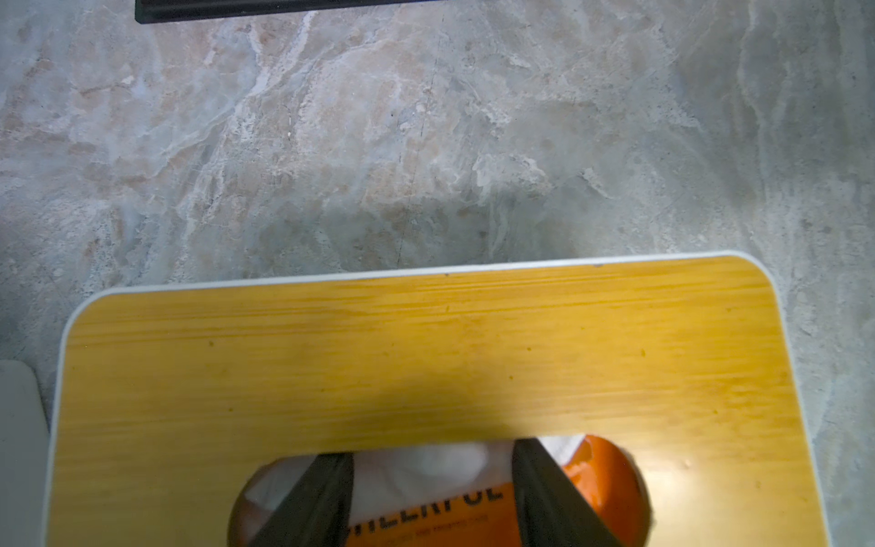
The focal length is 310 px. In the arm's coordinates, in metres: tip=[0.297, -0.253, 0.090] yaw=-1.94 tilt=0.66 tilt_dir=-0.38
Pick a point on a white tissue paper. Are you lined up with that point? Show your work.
White tissue paper: pixel (427, 467)
Going straight down, the gripper lands at: (432, 452)
Error right in the picture ≈ -0.002 m
Error up in the picture ≈ -0.002 m
Picture right, in the arm's axes = (cos(yaw), sin(yaw)) = (cos(-1.94), sin(-1.94)) = (-0.361, -0.933)
Picture up, in the arm's axes = (-sin(yaw), cos(yaw)) = (0.933, -0.361)
Move = error right × picture right + error up × picture up = -0.002 × (-0.361, -0.933) + (-0.002) × (0.933, -0.361) = (-0.001, 0.003) m
Target = tip + move = (0.297, -0.253) + (-0.001, 0.003) = (0.296, -0.250) m
Length of the move = √((-0.001)² + 0.003²) = 0.003 m
Lined up (within 0.02 m)? 0.003 < 0.02, so yes
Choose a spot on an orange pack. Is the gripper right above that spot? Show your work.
Orange pack: pixel (602, 474)
Going straight down, the gripper lands at: (432, 452)
Error right in the picture ≈ 0.050 m
Error up in the picture ≈ -0.004 m
Picture right, in the arm's axes = (cos(yaw), sin(yaw)) = (cos(-1.94), sin(-1.94)) = (-0.361, -0.933)
Picture up, in the arm's axes = (-sin(yaw), cos(yaw)) = (0.933, -0.361)
Move = error right × picture right + error up × picture up = 0.050 × (-0.361, -0.933) + (-0.004) × (0.933, -0.361) = (-0.022, -0.045) m
Target = tip + move = (0.297, -0.253) + (-0.022, -0.045) = (0.275, -0.298) m
Length of the move = √((-0.022)² + (-0.045)²) = 0.050 m
Lined up (within 0.02 m)? 0.050 ≥ 0.02, so no
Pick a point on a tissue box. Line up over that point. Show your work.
Tissue box: pixel (427, 359)
Going straight down, the gripper lands at: (432, 452)
Error right in the picture ≈ -0.002 m
Error up in the picture ≈ 0.027 m
Picture right, in the arm's axes = (cos(yaw), sin(yaw)) = (cos(-1.94), sin(-1.94)) = (-0.361, -0.933)
Picture up, in the arm's axes = (-sin(yaw), cos(yaw)) = (0.933, -0.361)
Move = error right × picture right + error up × picture up = -0.002 × (-0.361, -0.933) + 0.027 × (0.933, -0.361) = (0.026, -0.008) m
Target = tip + move = (0.297, -0.253) + (0.026, -0.008) = (0.323, -0.261) m
Length of the move = √(0.026² + (-0.008)²) = 0.027 m
Lined up already (within 0.02 m)? 0.027 ≥ 0.02, so no
